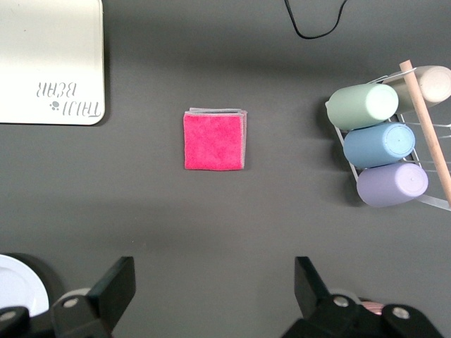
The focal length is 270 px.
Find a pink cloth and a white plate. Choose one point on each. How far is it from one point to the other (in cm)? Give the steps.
Pink cloth: at (215, 132), depth: about 54.1 cm
White plate: at (22, 288), depth: about 58.5 cm
Difference in the image plane: about 53.4 cm
Depth difference = 58.5 - 54.1 = 4.4 cm
Straight-line distance = sqrt(difference in the image plane^2 + depth difference^2) = sqrt(53.4^2 + 4.4^2) = 53.6 cm
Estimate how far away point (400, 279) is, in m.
0.59
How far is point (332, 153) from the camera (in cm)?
56.0
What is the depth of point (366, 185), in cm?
47.9
